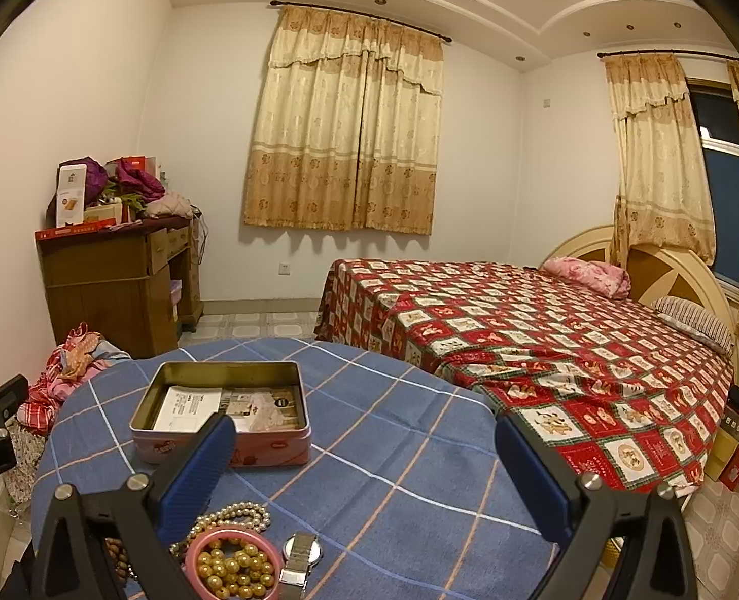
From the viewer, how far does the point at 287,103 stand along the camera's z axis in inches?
75.97

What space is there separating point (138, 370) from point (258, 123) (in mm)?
2137

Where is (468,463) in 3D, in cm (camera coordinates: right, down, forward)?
(11.4, 18.2, 30.4)

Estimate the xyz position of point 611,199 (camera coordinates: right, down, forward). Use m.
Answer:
(1.868, -0.825, 1.778)

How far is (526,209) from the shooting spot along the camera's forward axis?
8.996ft

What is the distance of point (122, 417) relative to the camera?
0.287 metres

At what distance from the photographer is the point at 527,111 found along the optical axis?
2547 mm

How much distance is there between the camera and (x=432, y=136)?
236.3 centimetres

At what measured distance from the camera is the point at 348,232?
97.55 inches

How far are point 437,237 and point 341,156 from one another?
112.0 cm

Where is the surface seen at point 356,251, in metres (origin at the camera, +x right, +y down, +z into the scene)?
(-0.104, -0.401, 2.553)

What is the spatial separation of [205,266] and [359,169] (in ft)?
4.610

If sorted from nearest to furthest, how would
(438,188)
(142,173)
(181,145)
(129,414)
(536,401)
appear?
(129,414) < (536,401) < (142,173) < (181,145) < (438,188)

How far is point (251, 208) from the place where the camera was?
82.55 inches

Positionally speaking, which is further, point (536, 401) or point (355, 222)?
point (355, 222)

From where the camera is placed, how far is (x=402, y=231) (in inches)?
100.28

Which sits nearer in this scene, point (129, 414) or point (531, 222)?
point (129, 414)

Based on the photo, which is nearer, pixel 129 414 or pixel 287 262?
pixel 129 414

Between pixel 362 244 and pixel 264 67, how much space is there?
1721 mm

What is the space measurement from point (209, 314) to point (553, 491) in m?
2.539

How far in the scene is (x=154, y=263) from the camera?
1066 mm

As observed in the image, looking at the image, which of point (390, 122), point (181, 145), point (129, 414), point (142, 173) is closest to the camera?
point (129, 414)

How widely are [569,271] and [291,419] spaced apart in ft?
6.783
